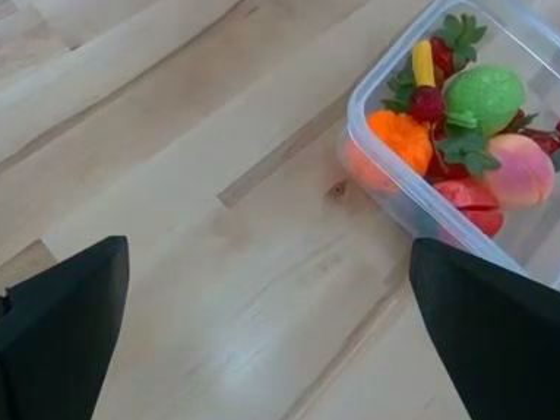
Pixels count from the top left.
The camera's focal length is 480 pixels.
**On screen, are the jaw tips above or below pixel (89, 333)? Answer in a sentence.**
In the camera image, the jaw tips are above pixel (89, 333).

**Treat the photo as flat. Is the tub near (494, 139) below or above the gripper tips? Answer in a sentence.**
In the photo, the tub near (494, 139) is above the gripper tips.

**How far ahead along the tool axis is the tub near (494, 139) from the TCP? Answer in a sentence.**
In the pointing direction, the distance still to close between the jaws and the tub near (494, 139) is 204 mm.

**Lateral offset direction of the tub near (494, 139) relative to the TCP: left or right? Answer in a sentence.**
To bring the tool in line with the tub near (494, 139), nudge it right.

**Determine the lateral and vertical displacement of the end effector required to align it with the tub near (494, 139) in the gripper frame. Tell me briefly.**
It's 164 mm to the right and 29 mm down.

